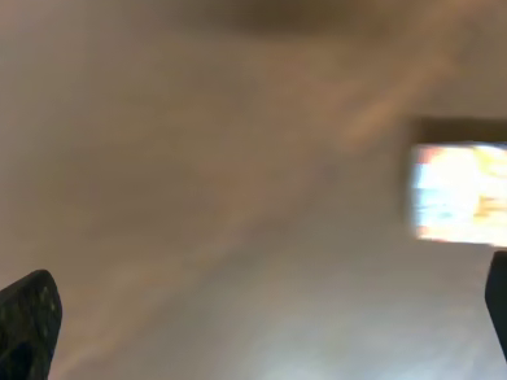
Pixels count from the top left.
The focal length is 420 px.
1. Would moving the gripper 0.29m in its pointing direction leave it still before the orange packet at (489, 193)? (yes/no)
No
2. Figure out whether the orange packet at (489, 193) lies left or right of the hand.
Right.
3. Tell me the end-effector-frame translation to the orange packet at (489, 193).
0.124m right, then 0.049m down, then 0.128m forward.
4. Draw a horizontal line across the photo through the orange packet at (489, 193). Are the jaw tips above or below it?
Below.
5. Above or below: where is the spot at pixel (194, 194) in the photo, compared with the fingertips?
Above.
